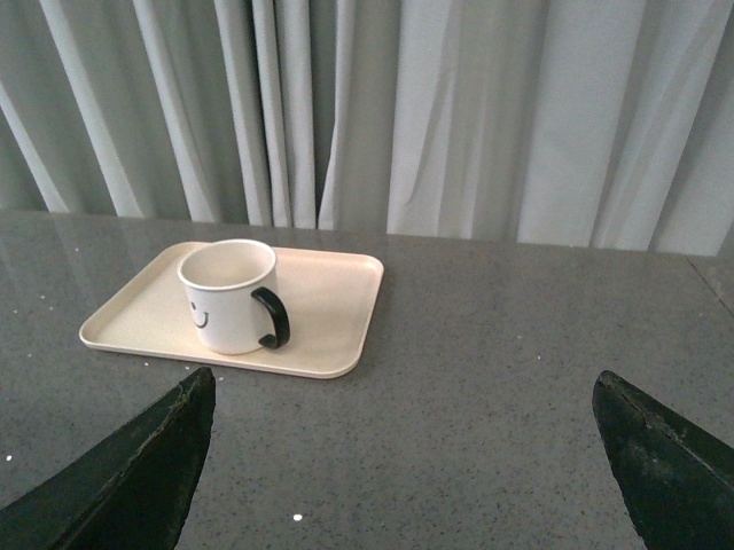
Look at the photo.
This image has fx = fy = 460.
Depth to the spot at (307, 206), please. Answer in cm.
69.3 cm
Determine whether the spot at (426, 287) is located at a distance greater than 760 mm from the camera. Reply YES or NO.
NO
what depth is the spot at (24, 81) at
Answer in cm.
68.1 cm
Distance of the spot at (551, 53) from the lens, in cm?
52.7 cm
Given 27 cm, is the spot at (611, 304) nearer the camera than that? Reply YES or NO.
NO
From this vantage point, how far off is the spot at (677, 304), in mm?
541 mm
